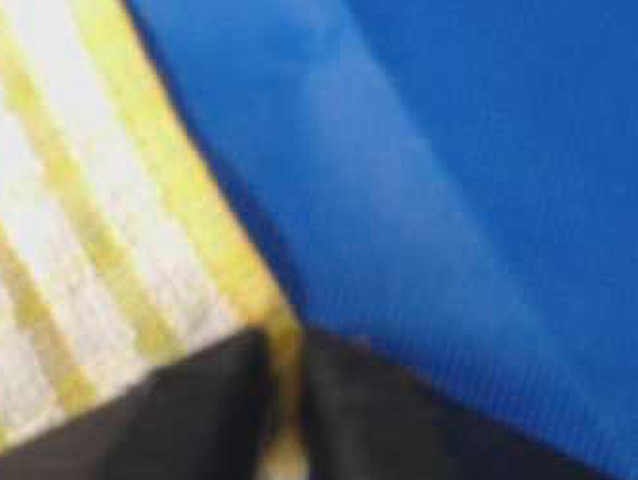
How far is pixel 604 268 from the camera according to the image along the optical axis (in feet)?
0.535

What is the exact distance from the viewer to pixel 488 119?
0.167m

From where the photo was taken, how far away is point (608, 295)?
162 millimetres

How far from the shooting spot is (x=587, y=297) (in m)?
0.162

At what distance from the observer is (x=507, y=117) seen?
168 millimetres

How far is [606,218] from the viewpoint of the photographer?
0.164m

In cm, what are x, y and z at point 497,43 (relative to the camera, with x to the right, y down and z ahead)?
(2.4, -2.6, 17.0)

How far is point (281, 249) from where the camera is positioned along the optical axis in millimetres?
164

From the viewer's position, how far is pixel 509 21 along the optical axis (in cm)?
17.1

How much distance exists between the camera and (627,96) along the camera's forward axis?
0.552 feet
